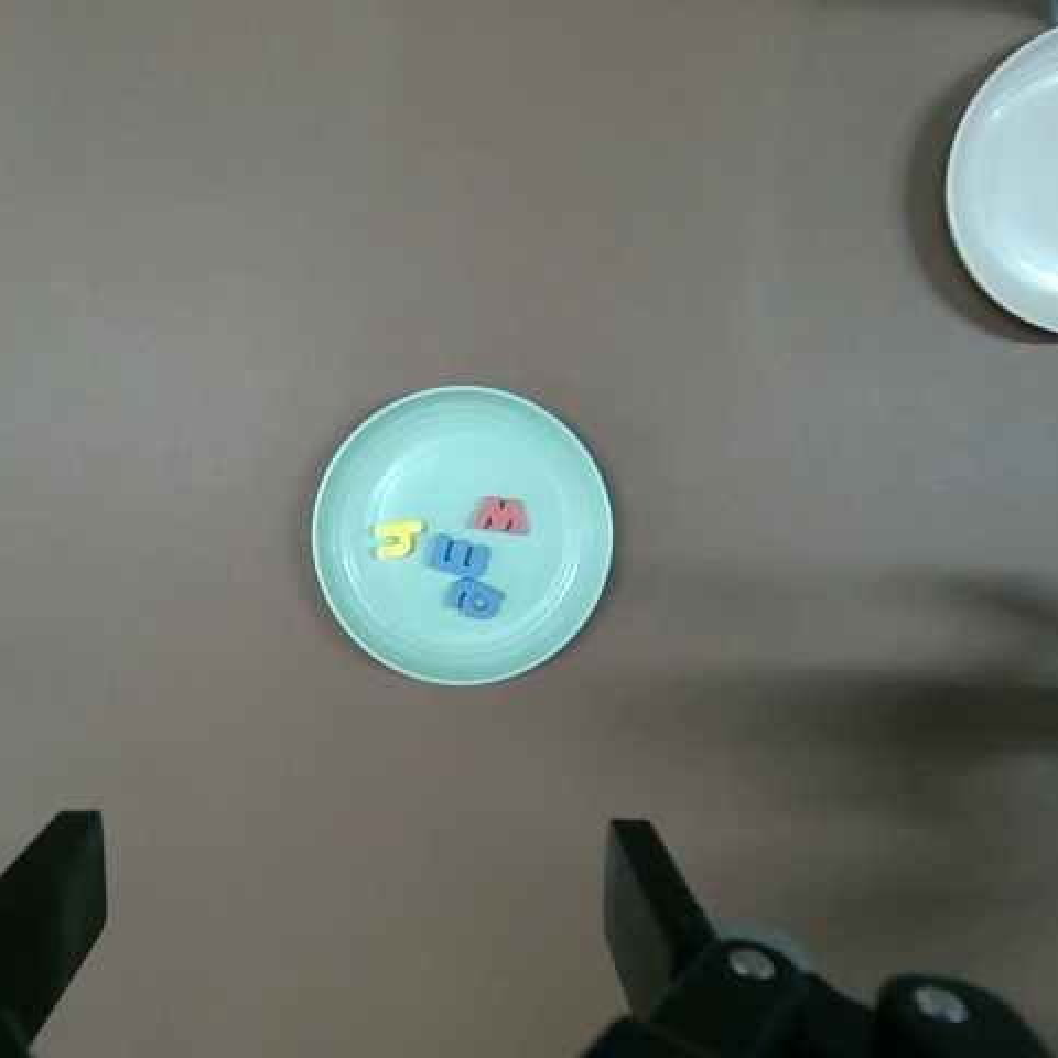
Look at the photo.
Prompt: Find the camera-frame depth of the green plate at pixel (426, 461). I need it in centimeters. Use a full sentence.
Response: The range from the camera to the green plate at pixel (426, 461) is 59 centimeters.

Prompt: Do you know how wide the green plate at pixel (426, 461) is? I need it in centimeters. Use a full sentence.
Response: The span of the green plate at pixel (426, 461) from edge to edge is 20 centimeters.

